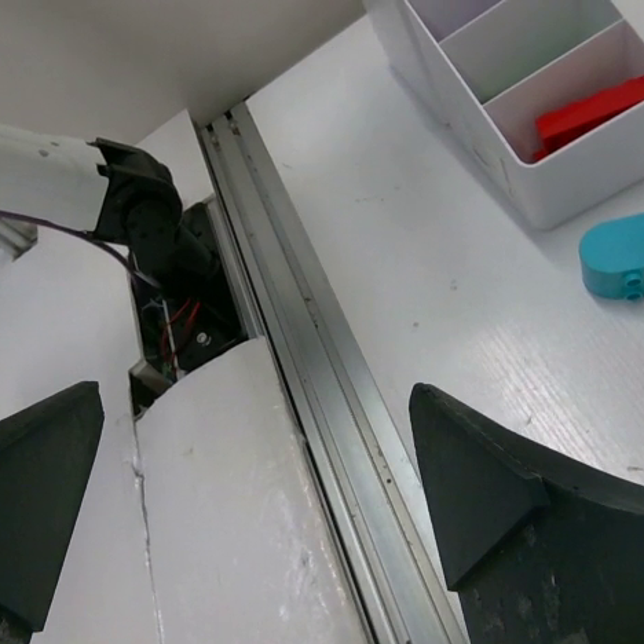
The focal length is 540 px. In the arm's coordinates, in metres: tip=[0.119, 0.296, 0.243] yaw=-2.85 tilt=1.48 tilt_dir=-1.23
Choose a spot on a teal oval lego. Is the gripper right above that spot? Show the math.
Teal oval lego: at (640, 255)
Spot straight below the gripper: (458, 552)
Offset right in the picture: about 0.139 m
Offset up in the picture: about 0.141 m
Picture right, in the arm's axes = (cos(yaw), sin(yaw)) = (cos(-2.85), sin(-2.85)) = (-0.958, -0.287)
Picture up, in the arm's axes = (-sin(yaw), cos(yaw)) = (0.287, -0.958)
Move = offset right * picture right + offset up * picture up = 0.139 * (-0.958, -0.287) + 0.141 * (0.287, -0.958) = (-0.093, -0.175) m
Goal = tip + move = (0.119, 0.296) + (-0.093, -0.175) = (0.026, 0.121) m
Distance to move = sqrt((-0.093)^2 + (-0.175)^2) = 0.198 m
Lined up (within 0.02 m)? 0.198 >= 0.02, so no
